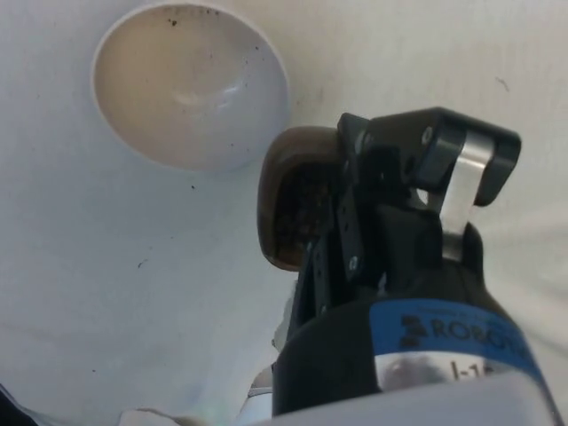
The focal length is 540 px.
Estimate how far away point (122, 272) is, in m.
0.53
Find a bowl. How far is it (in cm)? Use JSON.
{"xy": [190, 82], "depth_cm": 37.3}
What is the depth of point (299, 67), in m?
0.38
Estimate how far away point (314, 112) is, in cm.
40.3
